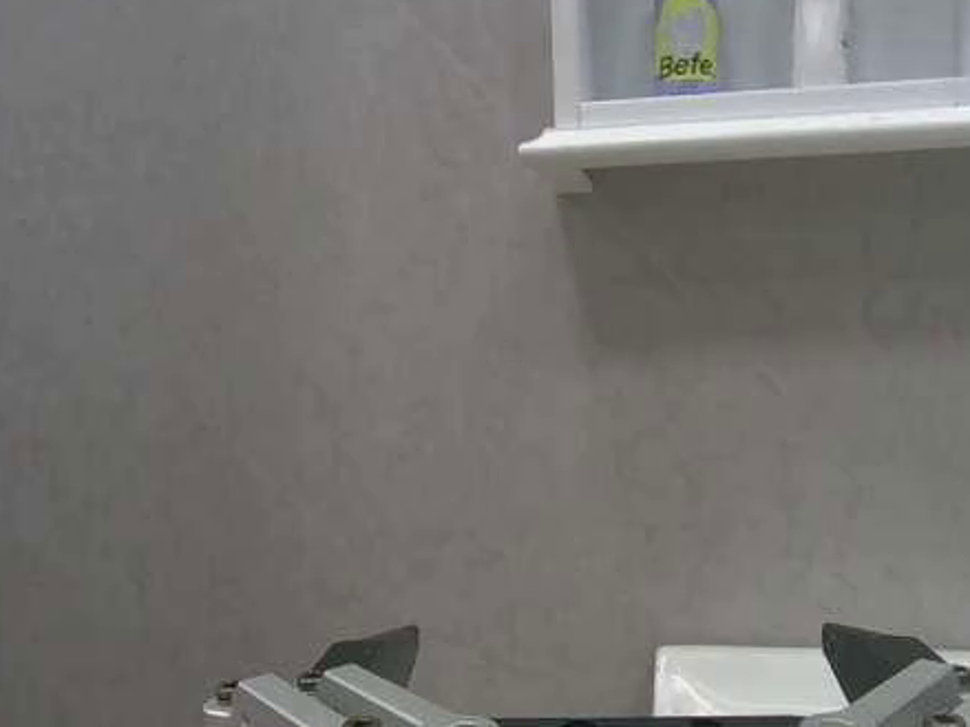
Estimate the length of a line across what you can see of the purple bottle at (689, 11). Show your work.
True size ≈ 4.1 cm
Edge pixels: (657, 11), (717, 11)
Apparent size = 717 - 657 = 60 px
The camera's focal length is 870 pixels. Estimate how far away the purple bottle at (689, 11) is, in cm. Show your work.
Depth = focal length · true size / apparent size = 870 · 4.1 / 60 = 59.4 cm
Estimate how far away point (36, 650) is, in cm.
79.3
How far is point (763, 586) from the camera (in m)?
0.693
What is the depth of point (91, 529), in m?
0.773
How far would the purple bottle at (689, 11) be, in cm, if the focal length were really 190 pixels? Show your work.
Depth = focal length · true size / apparent size = 190 · 4.1 / 60 = 13.0 cm
